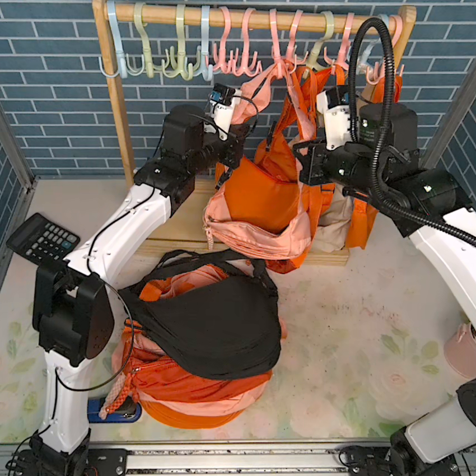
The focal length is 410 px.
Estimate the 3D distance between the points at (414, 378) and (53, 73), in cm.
107.4
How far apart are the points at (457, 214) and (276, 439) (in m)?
0.561
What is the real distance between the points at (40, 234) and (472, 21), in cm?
114.3
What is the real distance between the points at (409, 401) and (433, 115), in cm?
73.2
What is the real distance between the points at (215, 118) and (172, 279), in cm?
39.9
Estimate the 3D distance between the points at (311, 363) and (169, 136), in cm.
57.8
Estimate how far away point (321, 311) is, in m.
0.967
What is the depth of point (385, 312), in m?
0.968
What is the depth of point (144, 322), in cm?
77.8
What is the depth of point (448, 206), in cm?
48.2
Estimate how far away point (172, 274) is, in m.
0.950
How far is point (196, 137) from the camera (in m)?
0.629
